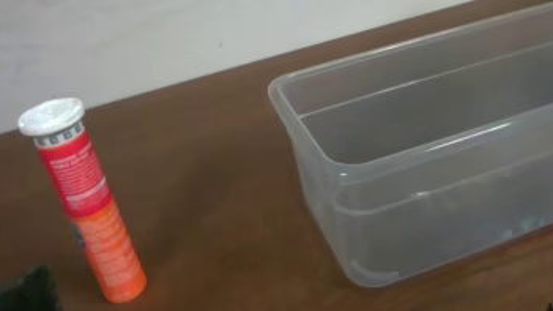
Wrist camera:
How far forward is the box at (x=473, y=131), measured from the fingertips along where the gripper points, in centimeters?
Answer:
17.5 cm ahead.
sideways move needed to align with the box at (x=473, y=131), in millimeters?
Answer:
I'd say 89 mm to the right.
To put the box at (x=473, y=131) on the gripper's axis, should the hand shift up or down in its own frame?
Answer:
Move down.
